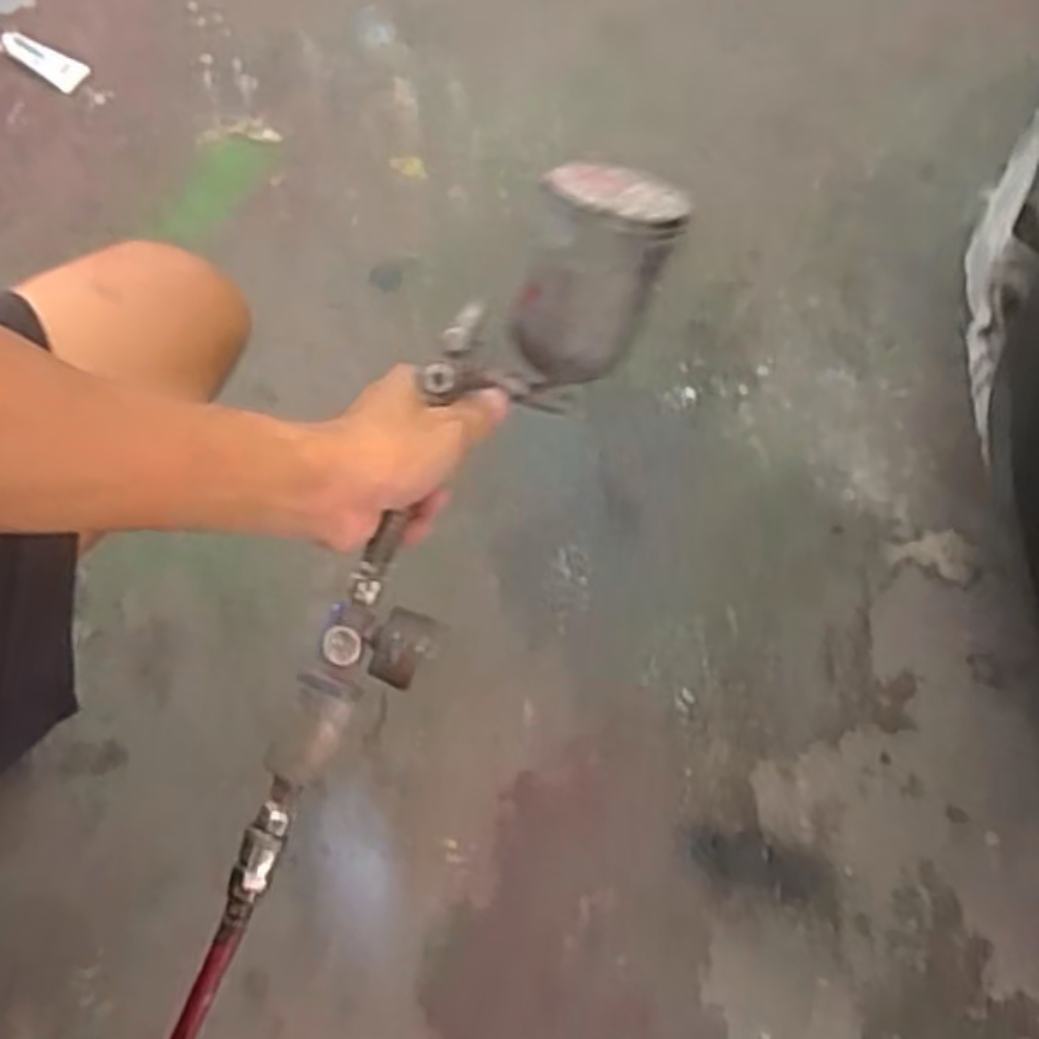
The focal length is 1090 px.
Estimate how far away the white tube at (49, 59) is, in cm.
114.0
